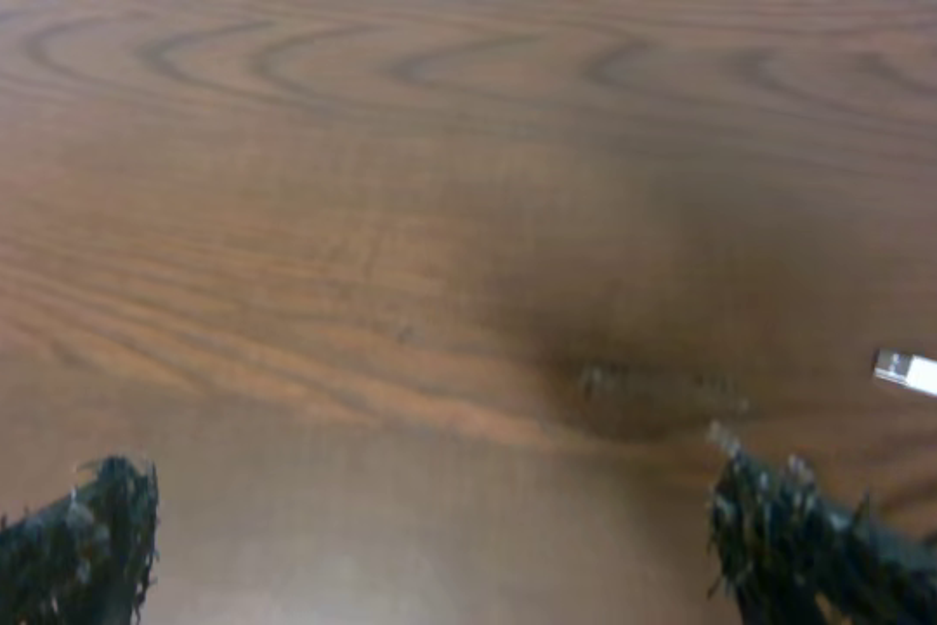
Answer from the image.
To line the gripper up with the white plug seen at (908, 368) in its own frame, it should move 24.0 centimeters to the right and 7.0 centimeters down.
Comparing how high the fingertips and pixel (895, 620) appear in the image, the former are higher.
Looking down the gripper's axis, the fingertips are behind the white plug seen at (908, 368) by 16.8 centimeters.
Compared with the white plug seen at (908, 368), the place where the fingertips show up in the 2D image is lower.
